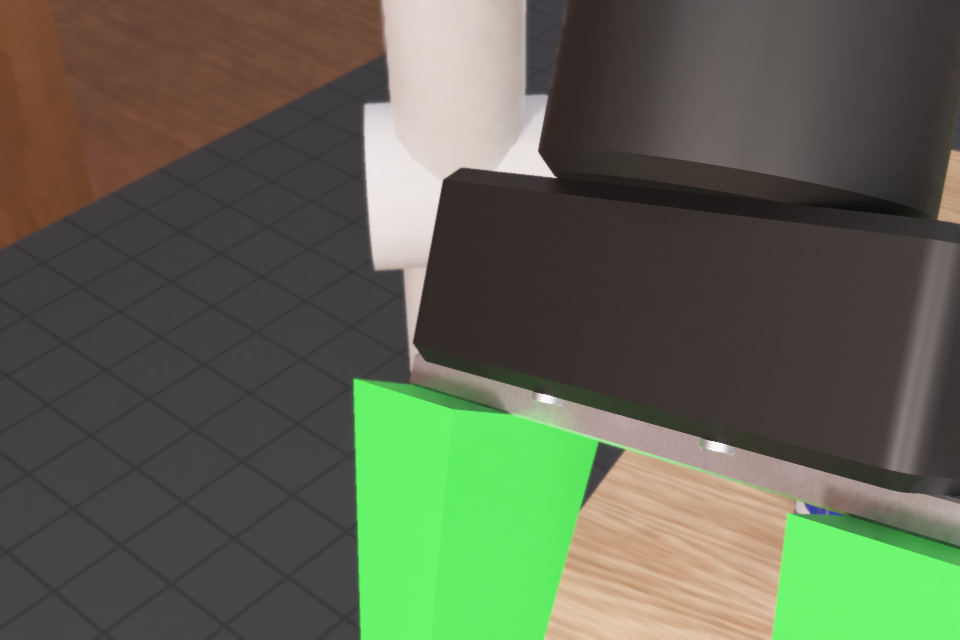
In camera coordinates, the point at x=125, y=73 has a depth of 258.3 cm.
The point at x=950, y=64 and the point at x=418, y=257 differ in depth, and the closer of them is the point at x=950, y=64.
The real-world distance between the point at x=950, y=64 and the point at x=125, y=73 is approximately 251.8 cm.
In this image, the depth of the point at x=306, y=565 is roughly 55.3 cm.
